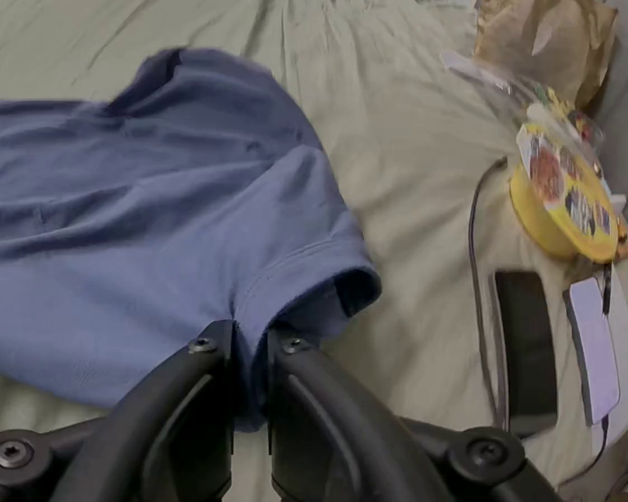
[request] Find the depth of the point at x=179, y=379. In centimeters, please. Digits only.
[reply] 7.4
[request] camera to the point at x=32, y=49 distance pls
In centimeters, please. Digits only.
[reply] 26.8
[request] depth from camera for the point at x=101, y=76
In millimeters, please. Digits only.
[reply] 275
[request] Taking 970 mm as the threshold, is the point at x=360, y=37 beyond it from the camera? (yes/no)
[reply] No
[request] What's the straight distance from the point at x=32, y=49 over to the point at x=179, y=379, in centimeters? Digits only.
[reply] 52.8
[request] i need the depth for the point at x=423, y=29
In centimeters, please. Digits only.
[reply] 51.5
